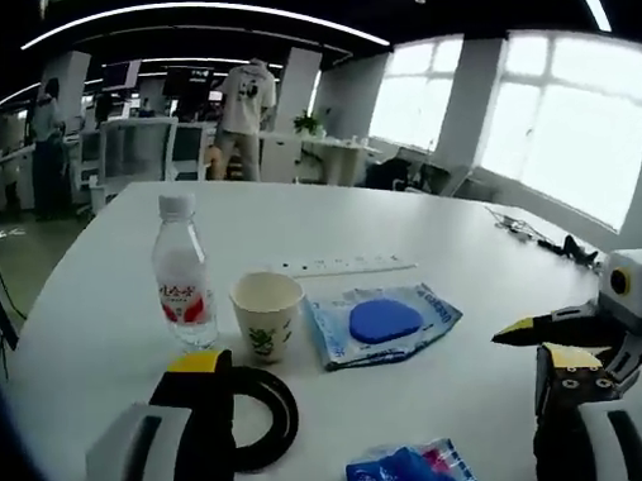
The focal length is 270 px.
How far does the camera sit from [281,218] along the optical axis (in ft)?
2.144

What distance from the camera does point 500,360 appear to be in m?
0.286

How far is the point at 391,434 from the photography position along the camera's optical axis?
198mm

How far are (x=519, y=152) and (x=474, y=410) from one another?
2.688m

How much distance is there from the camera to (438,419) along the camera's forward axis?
0.210m

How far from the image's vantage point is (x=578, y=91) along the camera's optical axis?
1256 mm

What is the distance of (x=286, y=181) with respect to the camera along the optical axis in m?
3.231

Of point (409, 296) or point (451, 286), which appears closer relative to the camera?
point (409, 296)

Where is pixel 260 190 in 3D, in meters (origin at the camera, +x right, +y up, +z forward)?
(-0.199, 0.158, 0.841)

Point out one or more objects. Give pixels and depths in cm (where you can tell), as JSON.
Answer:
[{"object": "water bottle", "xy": [182, 286]}, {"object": "black cable ring", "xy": [264, 412]}, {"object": "white table", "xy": [324, 210], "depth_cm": 75.7}, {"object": "white power strip", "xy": [343, 265], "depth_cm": 49.3}, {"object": "paper cup", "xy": [265, 315], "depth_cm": 23.5}]

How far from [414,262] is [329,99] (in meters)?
6.204

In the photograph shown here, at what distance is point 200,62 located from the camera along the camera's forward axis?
4.562 meters

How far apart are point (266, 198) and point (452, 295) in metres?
0.578

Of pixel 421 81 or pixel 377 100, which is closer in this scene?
pixel 421 81

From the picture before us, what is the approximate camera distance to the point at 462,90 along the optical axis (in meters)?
2.448

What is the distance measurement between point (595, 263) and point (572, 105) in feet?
6.054

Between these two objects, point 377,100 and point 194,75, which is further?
point 377,100

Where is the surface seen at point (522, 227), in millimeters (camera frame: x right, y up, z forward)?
(892, 60, 955)
